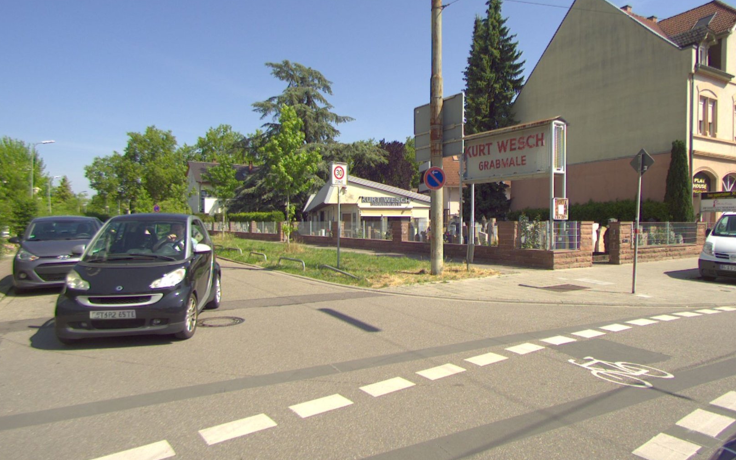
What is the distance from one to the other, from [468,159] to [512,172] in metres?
2.14

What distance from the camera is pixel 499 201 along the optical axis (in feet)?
109

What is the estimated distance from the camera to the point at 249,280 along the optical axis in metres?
10.9

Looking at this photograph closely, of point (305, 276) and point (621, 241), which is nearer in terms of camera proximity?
point (305, 276)

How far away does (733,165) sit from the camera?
2566 cm

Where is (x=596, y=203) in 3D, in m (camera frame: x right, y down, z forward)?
(13.93, -1.55, 27.33)

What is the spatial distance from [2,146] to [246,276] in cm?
6715

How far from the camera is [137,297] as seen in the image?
540 centimetres

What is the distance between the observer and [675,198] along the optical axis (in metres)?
23.0

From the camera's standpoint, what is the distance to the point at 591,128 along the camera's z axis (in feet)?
93.2

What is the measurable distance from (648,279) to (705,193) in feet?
51.8

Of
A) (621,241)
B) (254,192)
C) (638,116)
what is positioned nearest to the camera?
(621,241)

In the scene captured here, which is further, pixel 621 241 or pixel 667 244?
pixel 667 244

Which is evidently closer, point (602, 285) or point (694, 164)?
point (602, 285)

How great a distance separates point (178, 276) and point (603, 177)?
28146 mm

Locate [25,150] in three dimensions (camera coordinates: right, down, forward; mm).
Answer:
(-46617, -10437, 61620)

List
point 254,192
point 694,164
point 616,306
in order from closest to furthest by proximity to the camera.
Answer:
1. point 616,306
2. point 694,164
3. point 254,192

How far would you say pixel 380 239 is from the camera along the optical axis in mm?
21129

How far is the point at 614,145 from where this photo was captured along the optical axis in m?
27.1

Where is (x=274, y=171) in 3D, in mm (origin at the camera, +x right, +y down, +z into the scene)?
(-3872, -2341, 18622)

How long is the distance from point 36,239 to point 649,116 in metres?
28.6

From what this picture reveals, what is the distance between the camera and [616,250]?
50.3ft

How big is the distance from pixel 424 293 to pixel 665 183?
21905 mm
